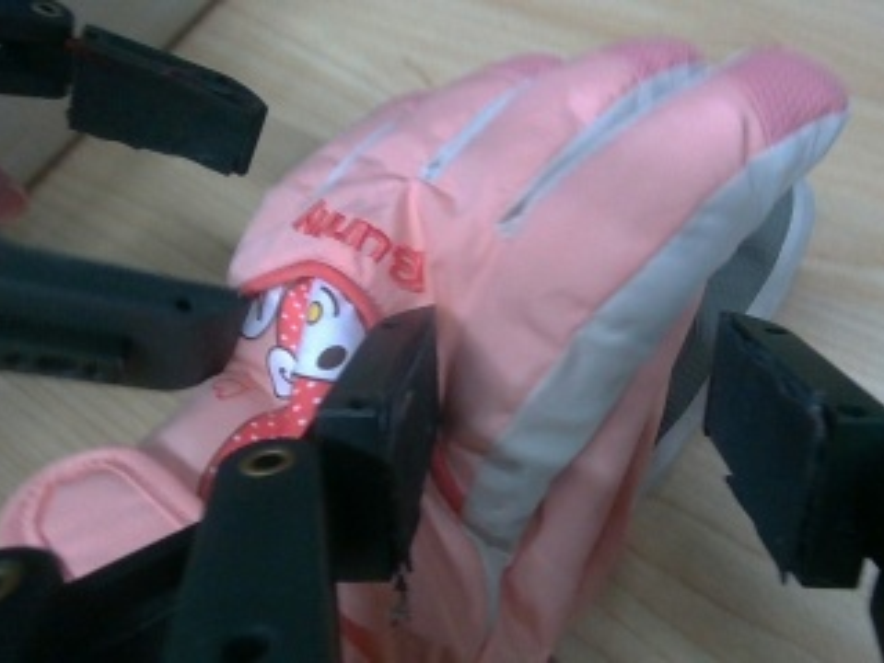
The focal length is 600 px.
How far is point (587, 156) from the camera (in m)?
0.09
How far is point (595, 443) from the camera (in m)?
0.10
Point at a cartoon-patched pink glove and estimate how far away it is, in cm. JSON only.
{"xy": [540, 200], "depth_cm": 8.9}
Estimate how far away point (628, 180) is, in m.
0.09
